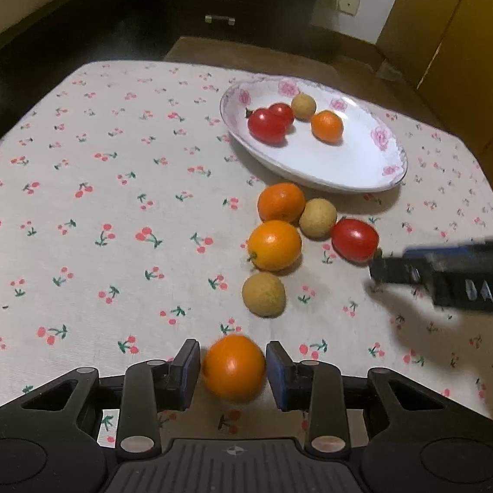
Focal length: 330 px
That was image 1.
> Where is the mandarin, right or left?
right
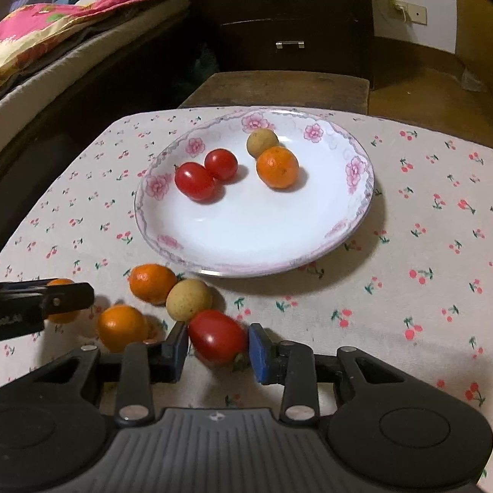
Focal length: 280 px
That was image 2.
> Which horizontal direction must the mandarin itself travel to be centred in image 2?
right
